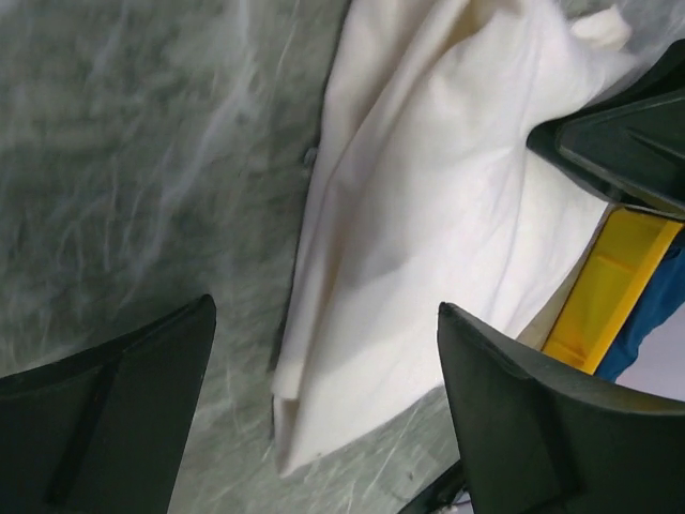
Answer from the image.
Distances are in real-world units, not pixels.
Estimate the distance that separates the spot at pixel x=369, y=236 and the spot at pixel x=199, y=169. 62 millimetres.
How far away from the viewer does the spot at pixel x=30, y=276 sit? 110 millimetres.
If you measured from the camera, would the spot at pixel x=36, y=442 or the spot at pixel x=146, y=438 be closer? The spot at pixel x=36, y=442.
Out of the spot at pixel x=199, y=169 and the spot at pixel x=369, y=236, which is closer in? The spot at pixel x=199, y=169.
